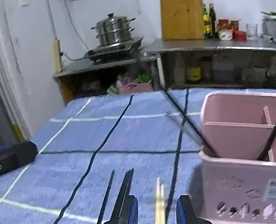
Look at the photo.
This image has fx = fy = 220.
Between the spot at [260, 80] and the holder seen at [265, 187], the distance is 1461 millimeters.
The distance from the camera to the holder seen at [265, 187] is 183 millimeters.
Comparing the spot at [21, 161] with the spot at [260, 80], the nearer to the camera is the spot at [21, 161].
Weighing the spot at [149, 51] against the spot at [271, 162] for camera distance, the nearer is the spot at [271, 162].
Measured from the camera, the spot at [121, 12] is 1654 millimeters away.
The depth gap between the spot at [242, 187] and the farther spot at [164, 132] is 261 millimeters.
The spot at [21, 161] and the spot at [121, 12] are 1723 millimeters apart.
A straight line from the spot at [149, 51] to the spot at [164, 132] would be 939 millimeters long.
